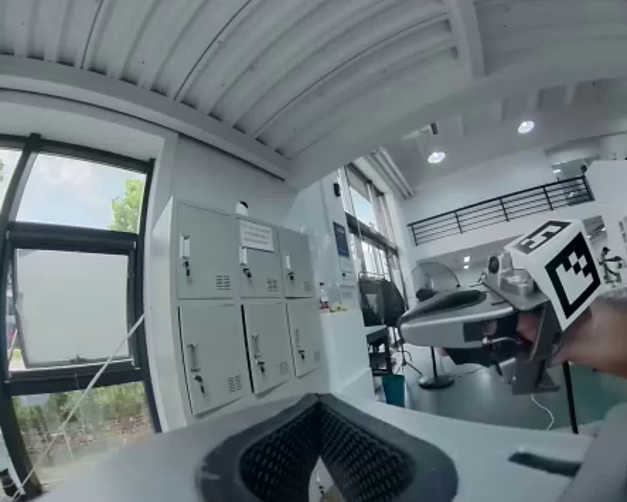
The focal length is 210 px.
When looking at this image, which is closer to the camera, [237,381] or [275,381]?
[237,381]

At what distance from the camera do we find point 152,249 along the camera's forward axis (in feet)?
3.483

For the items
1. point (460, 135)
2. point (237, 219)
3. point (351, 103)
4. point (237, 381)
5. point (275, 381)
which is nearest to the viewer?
point (237, 381)

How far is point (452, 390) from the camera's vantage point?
1.684 metres

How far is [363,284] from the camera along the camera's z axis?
9.299 feet

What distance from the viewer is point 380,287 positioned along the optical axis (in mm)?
2835

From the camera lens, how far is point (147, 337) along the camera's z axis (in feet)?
3.455

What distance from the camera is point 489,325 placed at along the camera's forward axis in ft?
0.463

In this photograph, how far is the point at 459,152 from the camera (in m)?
5.813

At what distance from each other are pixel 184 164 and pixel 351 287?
7.462 feet

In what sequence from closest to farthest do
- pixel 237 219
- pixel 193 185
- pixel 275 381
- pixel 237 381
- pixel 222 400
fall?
pixel 222 400, pixel 237 381, pixel 275 381, pixel 237 219, pixel 193 185

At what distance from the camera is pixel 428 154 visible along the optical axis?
19.906ft

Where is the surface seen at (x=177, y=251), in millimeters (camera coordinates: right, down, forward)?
(-561, -16, 810)

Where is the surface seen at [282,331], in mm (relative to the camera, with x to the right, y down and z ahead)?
(-170, 430, 1081)

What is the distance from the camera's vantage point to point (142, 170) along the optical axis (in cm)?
143.7

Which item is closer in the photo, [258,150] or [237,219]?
[237,219]

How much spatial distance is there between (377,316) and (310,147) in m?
2.191

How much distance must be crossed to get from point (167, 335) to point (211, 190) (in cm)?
119.6

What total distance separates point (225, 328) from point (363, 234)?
3778 mm

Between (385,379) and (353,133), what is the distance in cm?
227.3

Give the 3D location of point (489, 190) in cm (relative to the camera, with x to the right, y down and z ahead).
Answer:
(523.9, -205.1, 544.0)

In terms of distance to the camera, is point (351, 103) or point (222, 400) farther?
point (351, 103)

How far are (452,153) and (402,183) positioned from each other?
1.878 meters
